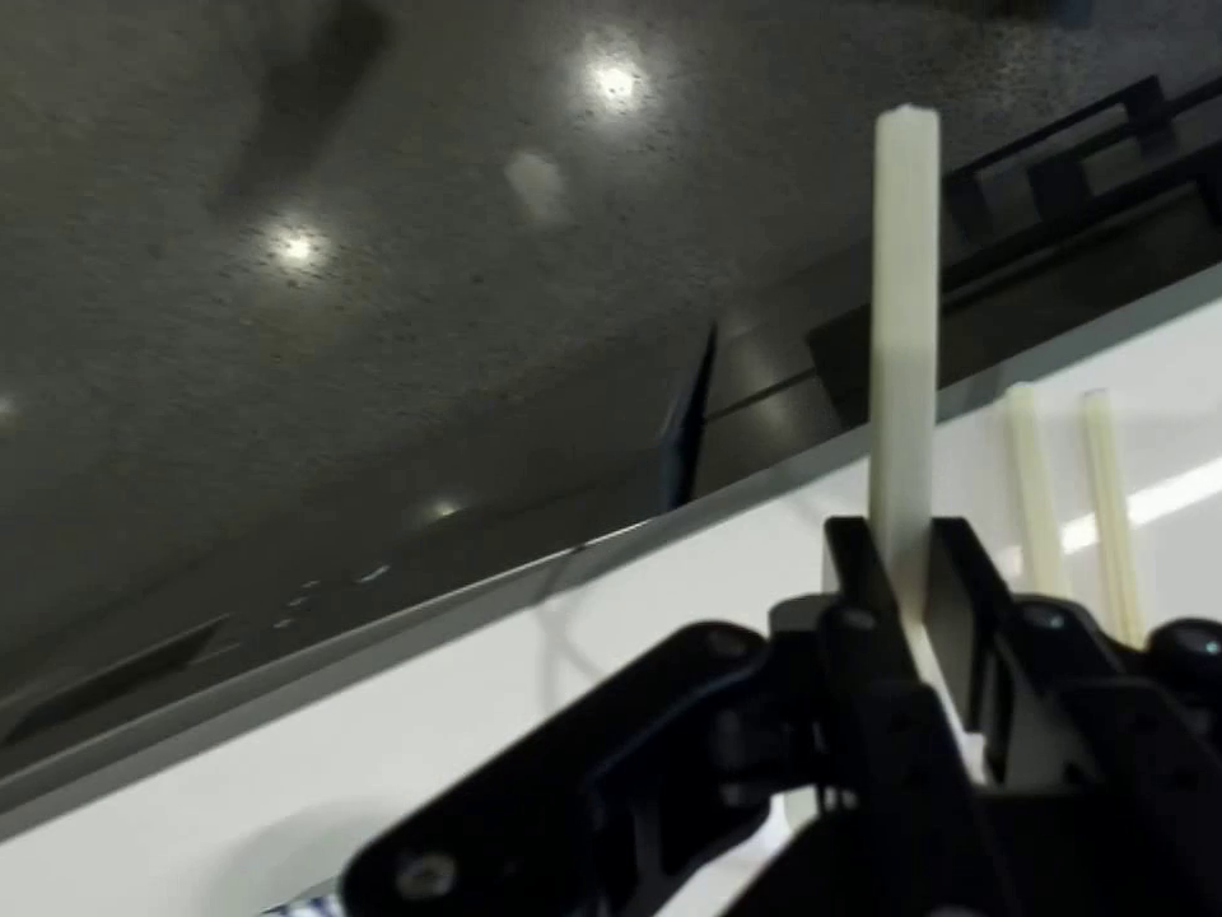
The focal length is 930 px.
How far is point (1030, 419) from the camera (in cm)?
30.9
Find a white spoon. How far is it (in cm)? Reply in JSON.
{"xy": [904, 293], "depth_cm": 15.3}
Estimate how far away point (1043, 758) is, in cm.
11.0
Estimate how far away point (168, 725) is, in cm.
37.4
